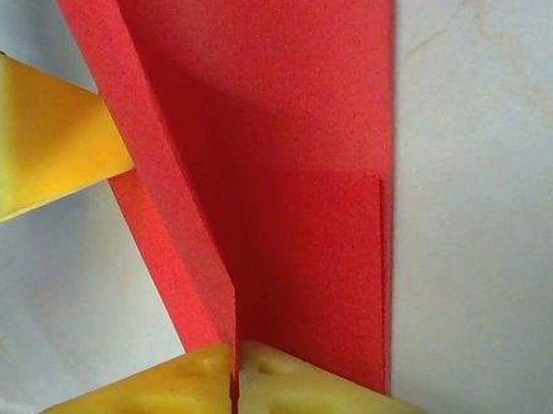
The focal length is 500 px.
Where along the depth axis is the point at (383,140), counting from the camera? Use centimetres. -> around 7.7 centimetres
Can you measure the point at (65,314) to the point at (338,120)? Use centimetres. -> around 14.2 centimetres
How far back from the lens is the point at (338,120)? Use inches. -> around 3.2 inches
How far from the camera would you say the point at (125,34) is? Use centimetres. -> around 11.6 centimetres
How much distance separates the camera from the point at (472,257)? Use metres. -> around 0.071 metres
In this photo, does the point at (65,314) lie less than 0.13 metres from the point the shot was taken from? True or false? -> false
